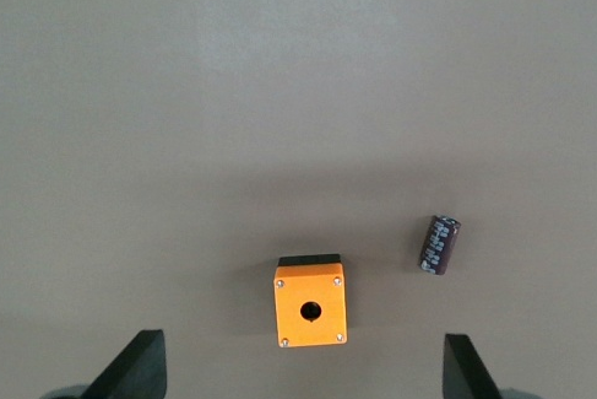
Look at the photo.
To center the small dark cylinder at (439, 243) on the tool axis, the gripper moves 0.12 m right and 0.06 m down.
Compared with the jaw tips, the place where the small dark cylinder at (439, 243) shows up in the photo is higher.
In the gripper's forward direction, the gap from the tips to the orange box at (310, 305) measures 0.33 m.
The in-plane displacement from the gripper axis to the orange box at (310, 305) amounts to 0.02 m left and 0.12 m down.
